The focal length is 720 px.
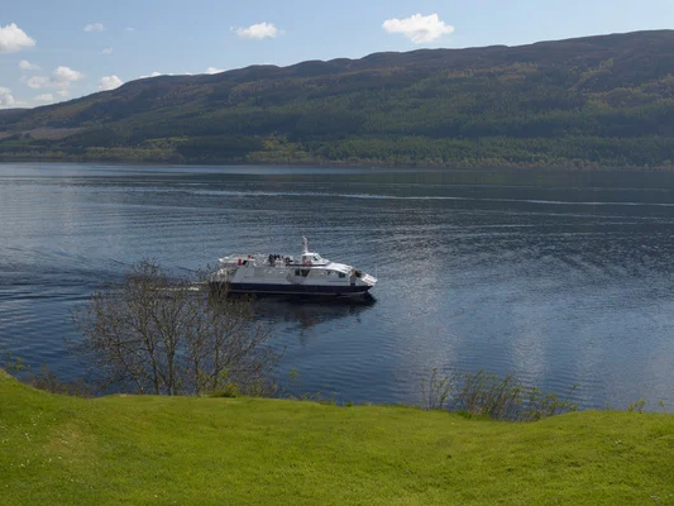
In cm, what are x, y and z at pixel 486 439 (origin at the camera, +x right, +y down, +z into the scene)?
(586, 733, 2810)

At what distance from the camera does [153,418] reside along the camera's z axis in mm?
28686

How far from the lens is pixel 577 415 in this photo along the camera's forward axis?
1153 inches

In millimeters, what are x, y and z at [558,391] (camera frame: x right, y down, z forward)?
(19374, 12133, 62555)

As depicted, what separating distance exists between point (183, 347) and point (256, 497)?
5222cm

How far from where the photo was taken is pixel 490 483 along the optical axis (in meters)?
23.3

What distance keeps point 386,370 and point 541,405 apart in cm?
1591

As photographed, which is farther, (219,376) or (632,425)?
(219,376)

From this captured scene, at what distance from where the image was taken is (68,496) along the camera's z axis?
20.8 m

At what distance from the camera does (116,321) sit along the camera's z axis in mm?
58087

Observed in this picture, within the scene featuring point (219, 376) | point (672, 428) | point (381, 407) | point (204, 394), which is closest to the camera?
point (672, 428)

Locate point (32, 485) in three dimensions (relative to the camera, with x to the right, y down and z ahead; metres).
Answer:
(-8.86, 6.75, 21.06)

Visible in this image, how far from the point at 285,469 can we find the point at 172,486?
157 inches

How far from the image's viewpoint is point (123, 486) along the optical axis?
21.9 metres

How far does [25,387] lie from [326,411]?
13.1 meters

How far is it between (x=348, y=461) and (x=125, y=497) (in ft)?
26.4

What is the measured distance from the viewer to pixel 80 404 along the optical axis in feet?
89.4

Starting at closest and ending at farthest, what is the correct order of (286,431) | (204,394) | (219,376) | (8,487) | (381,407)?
(8,487)
(286,431)
(381,407)
(204,394)
(219,376)

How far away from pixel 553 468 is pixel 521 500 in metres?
2.62

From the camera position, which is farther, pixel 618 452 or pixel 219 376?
pixel 219 376

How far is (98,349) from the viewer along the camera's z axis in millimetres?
59027

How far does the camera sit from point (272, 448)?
26.7 metres

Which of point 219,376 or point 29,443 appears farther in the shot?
point 219,376
